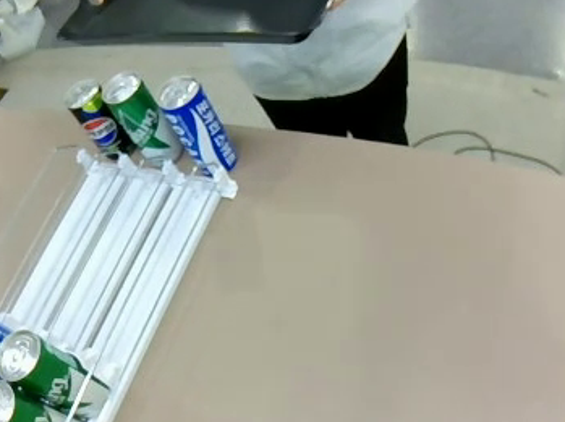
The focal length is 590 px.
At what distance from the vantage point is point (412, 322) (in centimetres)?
56.0

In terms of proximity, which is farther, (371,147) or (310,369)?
(371,147)

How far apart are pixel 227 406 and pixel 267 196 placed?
250mm

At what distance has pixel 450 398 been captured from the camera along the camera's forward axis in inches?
20.01

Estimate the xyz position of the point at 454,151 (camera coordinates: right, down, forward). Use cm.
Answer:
(52.3, -18.8, 174.4)

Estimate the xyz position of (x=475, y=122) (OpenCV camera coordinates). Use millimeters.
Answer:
(606, -286, 1780)

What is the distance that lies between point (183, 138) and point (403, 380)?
1.192 ft

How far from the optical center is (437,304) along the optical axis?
562 mm

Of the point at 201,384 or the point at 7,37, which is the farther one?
the point at 7,37

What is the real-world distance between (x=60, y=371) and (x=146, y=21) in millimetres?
405

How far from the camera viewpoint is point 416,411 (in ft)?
1.67

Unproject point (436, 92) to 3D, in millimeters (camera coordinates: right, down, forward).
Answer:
(509, -393, 1884)

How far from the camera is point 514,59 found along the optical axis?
1.88 m

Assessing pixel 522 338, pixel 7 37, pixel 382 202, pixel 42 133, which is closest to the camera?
pixel 522 338

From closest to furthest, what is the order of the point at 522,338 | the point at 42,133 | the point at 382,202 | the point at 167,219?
the point at 522,338 < the point at 382,202 < the point at 167,219 < the point at 42,133

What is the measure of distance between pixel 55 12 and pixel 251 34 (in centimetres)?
278.1

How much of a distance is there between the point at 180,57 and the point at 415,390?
2.07 metres

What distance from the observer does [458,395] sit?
50.7 centimetres

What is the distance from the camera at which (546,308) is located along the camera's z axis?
1.738ft

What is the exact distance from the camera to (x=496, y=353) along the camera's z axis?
20.44 inches

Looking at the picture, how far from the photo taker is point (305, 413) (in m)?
0.54

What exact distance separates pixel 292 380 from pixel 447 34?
176.6 cm

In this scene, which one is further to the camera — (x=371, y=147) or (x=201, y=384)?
(x=371, y=147)
